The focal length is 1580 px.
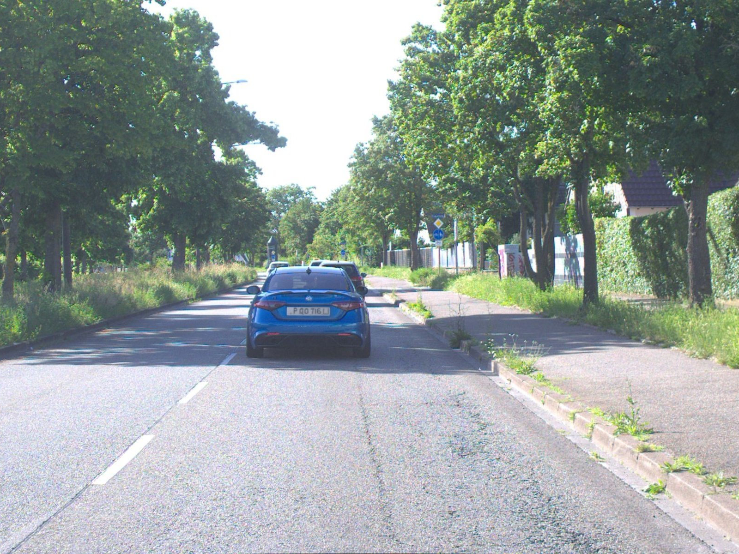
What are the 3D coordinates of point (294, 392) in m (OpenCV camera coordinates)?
(-0.89, 1.37, 18.88)

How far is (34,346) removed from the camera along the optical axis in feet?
89.4

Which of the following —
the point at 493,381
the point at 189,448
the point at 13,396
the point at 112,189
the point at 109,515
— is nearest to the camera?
the point at 109,515

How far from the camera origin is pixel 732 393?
51.9 feet

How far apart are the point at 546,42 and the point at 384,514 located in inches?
674

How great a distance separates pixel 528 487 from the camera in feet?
36.4

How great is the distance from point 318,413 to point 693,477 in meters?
6.45

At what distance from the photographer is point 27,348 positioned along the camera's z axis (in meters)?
26.6

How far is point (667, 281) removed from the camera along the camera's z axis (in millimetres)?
42102

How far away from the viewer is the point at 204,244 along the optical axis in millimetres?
77519

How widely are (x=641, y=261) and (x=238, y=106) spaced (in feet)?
115

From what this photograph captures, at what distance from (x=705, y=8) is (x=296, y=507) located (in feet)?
57.3

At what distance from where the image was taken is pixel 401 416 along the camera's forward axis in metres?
16.1

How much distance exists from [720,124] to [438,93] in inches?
663

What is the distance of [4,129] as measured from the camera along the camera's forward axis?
31486 millimetres

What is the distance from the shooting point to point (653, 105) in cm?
2786

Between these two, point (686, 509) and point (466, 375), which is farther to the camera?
point (466, 375)

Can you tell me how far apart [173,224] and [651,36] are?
52715 mm

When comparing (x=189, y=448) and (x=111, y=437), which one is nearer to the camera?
(x=189, y=448)

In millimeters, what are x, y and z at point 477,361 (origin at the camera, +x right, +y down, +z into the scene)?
(1715, 1332, 25061)

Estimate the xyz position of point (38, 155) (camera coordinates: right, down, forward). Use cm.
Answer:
(-674, -246, 3208)

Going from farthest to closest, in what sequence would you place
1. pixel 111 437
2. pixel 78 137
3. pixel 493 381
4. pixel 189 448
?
pixel 78 137 → pixel 493 381 → pixel 111 437 → pixel 189 448

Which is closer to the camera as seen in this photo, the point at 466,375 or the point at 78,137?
the point at 466,375
